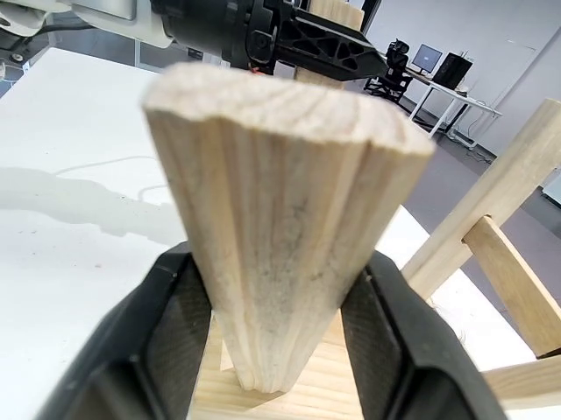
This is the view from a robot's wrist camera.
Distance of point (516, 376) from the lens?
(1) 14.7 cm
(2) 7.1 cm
1
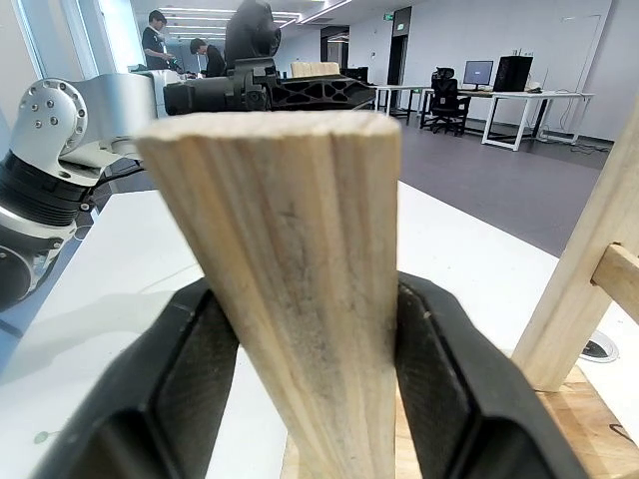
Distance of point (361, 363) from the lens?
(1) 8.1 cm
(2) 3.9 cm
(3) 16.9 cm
1
